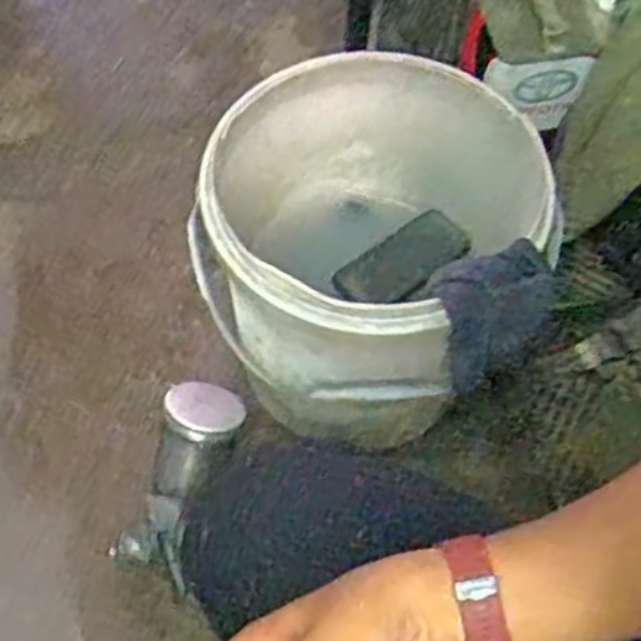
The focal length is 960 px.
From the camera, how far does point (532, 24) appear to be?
0.908 metres

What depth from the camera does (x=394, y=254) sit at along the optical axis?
962 mm

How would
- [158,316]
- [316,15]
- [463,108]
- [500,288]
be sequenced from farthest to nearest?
[316,15]
[158,316]
[463,108]
[500,288]

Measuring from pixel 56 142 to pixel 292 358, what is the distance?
1.814 ft

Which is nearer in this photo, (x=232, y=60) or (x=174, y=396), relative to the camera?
(x=174, y=396)

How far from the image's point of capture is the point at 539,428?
38.73 inches

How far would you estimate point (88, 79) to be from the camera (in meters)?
1.283

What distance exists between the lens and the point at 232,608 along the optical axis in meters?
0.910

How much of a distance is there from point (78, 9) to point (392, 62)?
2.098 ft

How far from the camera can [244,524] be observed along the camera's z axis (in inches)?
35.88

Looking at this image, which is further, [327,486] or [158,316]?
[158,316]

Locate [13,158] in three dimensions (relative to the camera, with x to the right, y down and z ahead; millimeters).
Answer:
(-384, -203, 1185)

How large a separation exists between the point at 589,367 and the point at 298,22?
0.578 m

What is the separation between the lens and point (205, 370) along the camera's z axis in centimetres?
106.5

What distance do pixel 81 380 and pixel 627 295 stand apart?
0.577 m

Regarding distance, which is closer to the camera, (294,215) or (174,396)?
(174,396)

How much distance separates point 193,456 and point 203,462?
0.036 ft

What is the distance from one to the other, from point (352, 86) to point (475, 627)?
53.3 centimetres

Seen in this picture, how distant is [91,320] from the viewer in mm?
1038

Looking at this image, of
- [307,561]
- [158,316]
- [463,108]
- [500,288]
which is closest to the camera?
[500,288]

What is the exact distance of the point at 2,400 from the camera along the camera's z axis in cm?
98.8

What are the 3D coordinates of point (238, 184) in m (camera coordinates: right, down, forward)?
(-0.084, -0.140, 0.986)

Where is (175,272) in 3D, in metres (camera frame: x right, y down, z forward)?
(-0.164, -0.055, 1.080)
